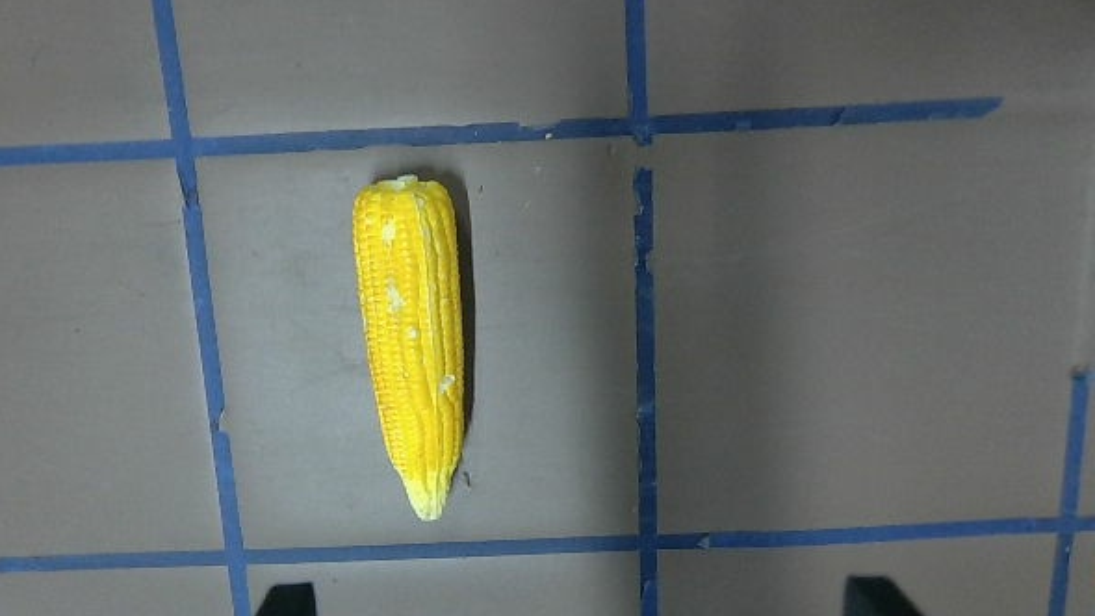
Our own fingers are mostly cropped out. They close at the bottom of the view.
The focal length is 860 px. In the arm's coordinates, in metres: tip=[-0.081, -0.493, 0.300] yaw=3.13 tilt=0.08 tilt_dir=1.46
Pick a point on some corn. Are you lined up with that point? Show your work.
Corn: pixel (403, 216)
Going straight down, the gripper lands at: (536, 290)
Offset right in the picture ≈ -0.064 m
Offset up in the picture ≈ 0.046 m
Picture right, in the arm's axes = (cos(yaw), sin(yaw)) = (cos(3.13), sin(3.13)) = (-1.000, 0.012)
Picture up, in the arm's axes = (-sin(yaw), cos(yaw)) = (-0.012, -1.000)
Move = offset right · picture right + offset up · picture up = -0.064 · (-1.000, 0.012) + 0.046 · (-0.012, -1.000) = (0.063, -0.047) m
New position = tip + move = (-0.081, -0.493) + (0.063, -0.047) = (-0.018, -0.540) m
Distance to move = √(0.063² + (-0.047)²) = 0.079 m
Lined up (within 0.02 m)? 0.079 ≥ 0.02, so no
